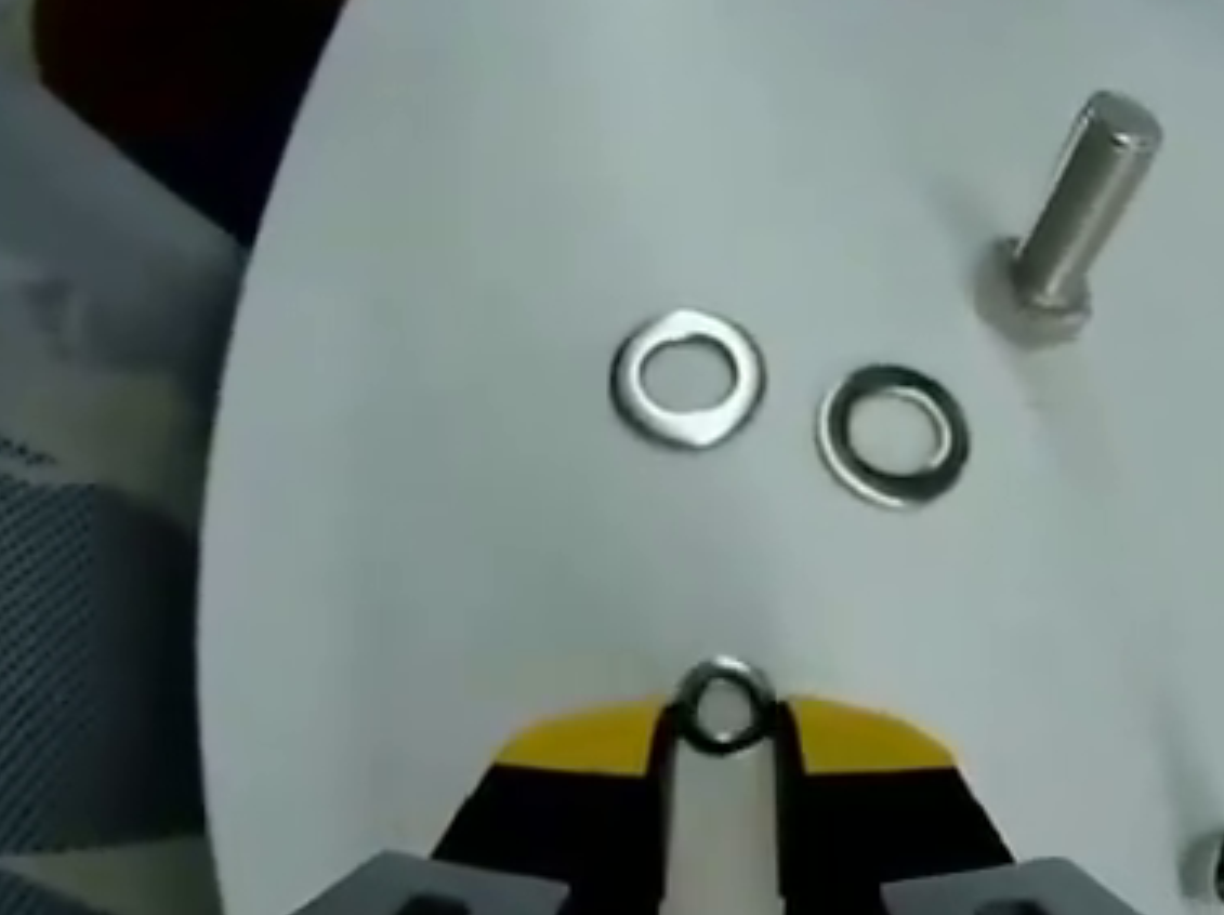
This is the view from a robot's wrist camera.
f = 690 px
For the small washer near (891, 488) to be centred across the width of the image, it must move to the left.
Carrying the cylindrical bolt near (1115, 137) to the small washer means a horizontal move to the left in the frame.
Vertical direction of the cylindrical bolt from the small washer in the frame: up
